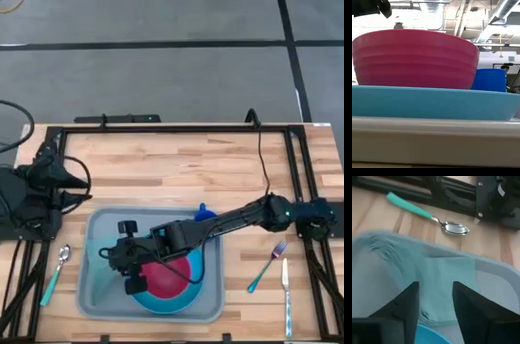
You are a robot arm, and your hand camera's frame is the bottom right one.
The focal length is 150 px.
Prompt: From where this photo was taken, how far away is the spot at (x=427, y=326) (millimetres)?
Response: 232 mm

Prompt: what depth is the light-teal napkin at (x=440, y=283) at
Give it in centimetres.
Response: 27 cm

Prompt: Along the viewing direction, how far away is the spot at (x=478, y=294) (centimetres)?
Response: 9 cm

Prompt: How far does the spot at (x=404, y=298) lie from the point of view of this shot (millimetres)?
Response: 75 mm

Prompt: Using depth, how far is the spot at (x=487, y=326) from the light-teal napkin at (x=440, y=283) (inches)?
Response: 8 in

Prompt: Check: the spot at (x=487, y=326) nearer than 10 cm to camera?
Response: yes

